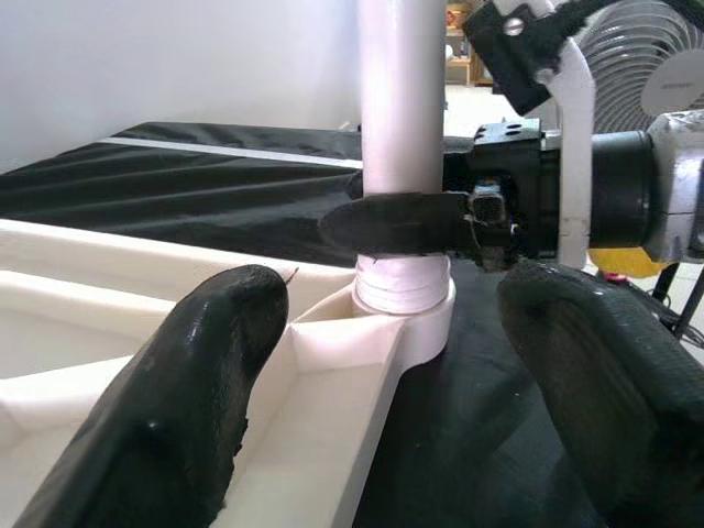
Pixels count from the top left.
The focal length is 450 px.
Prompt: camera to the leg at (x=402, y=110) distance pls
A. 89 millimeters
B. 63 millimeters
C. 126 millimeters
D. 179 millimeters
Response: D

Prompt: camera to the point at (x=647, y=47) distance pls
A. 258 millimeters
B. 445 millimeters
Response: B

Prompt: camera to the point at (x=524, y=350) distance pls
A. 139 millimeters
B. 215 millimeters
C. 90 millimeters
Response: C

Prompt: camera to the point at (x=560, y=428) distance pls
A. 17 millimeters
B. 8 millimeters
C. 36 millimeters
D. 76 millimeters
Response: D

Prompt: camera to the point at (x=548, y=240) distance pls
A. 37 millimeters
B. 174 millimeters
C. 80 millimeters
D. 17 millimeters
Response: B

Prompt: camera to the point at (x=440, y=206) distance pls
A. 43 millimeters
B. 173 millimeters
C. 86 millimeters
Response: B

